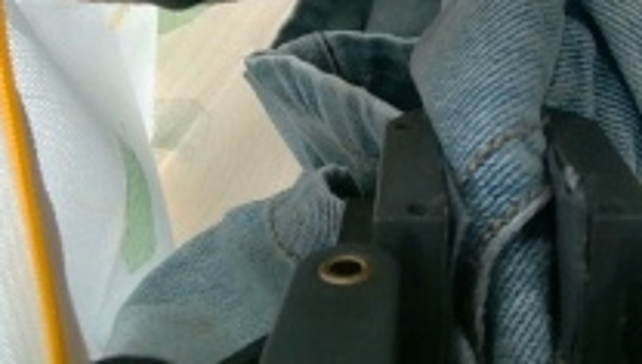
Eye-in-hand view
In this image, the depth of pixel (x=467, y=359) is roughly 0.086 meters.
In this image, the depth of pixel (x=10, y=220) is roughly 0.102 meters.
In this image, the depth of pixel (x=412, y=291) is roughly 0.080 meters.
